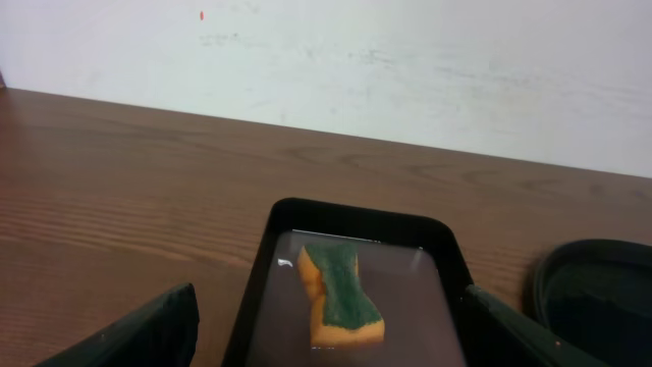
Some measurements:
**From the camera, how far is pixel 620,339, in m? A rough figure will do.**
0.30 m.

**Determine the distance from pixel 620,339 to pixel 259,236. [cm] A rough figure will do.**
36 cm.

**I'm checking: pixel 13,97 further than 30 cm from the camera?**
Yes.

